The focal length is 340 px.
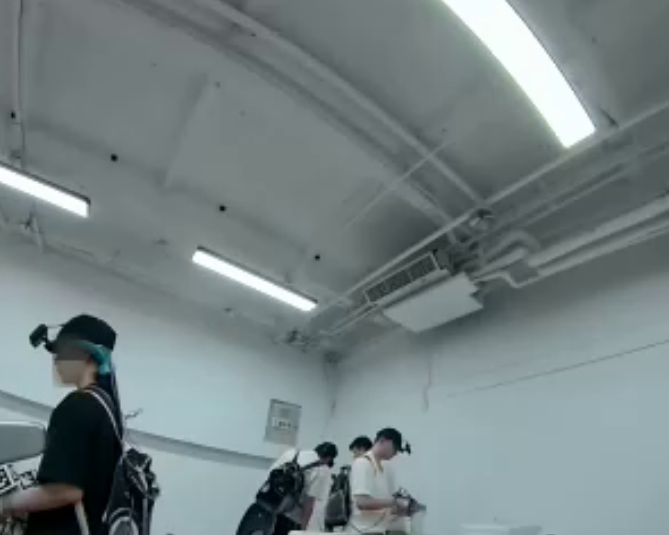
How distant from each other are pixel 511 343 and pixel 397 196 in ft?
5.348

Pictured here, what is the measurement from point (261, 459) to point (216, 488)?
66.1 centimetres

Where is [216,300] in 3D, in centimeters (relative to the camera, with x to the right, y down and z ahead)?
(-141.7, 35.6, 411.3)

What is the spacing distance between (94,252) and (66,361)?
302.0 centimetres

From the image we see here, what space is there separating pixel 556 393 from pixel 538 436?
1.208ft

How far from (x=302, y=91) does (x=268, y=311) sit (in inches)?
105.81

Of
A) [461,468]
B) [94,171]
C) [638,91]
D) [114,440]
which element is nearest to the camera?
[114,440]

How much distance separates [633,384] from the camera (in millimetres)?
1702

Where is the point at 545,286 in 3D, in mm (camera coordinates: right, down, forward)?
(1836, 94, 2705)

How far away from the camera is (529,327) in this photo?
8.671 ft

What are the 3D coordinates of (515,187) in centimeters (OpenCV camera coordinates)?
(110.7, -55.1, 202.3)

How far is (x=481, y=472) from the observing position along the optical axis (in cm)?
232.0

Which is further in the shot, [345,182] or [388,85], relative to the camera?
[345,182]

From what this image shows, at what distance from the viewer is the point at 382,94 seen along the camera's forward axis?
234.7 centimetres

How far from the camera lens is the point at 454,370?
3.109 m

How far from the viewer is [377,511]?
1.828 metres

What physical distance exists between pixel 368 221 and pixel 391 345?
1660 millimetres

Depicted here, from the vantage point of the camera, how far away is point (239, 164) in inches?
115.43

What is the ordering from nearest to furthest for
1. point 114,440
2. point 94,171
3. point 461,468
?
point 114,440
point 461,468
point 94,171

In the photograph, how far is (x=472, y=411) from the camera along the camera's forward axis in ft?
8.880

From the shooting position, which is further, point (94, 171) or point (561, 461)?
point (94, 171)

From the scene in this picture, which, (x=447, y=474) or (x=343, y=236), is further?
(x=343, y=236)

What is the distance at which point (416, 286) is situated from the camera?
3.009 m
